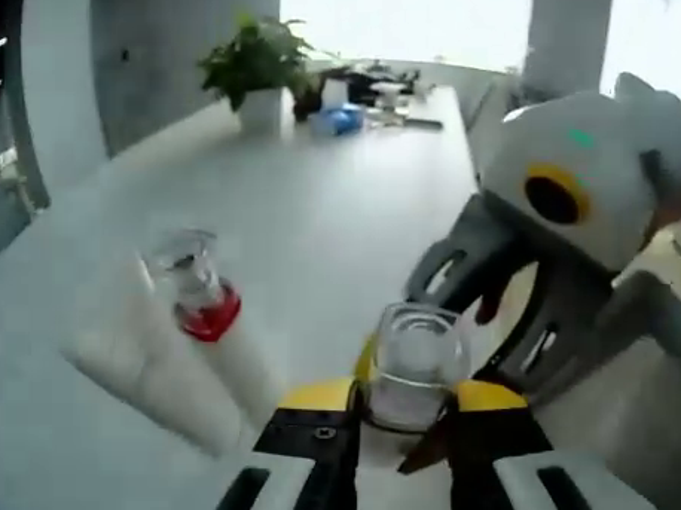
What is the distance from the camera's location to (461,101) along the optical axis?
1.830 metres

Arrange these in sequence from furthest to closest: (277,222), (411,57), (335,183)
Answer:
1. (411,57)
2. (335,183)
3. (277,222)

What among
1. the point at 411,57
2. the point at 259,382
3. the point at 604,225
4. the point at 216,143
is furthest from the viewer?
the point at 411,57

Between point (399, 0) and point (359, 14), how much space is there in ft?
0.933

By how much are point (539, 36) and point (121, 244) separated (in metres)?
2.256

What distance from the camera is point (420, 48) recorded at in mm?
1712

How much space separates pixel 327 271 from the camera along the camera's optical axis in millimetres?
379

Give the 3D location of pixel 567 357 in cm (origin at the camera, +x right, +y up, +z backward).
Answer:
(9.6, -4.6, -10.5)

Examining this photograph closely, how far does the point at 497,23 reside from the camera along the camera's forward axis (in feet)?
4.666

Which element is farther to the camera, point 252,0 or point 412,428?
point 252,0

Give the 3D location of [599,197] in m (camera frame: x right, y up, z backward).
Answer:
(0.084, 0.019, -0.076)

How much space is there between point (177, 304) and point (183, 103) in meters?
2.740

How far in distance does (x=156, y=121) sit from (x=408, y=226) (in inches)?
111.07

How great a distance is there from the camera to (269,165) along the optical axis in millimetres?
645

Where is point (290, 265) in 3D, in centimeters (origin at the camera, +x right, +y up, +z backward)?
(-6.2, -1.3, -39.1)

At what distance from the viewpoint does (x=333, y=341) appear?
0.983 feet

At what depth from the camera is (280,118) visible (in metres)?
0.863

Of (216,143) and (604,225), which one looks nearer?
(604,225)

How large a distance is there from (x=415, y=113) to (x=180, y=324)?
39.57 inches

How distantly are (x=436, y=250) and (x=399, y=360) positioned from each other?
69mm

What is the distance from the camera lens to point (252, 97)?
2.539 ft

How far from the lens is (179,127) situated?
105.7cm

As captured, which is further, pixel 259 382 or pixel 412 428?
pixel 259 382
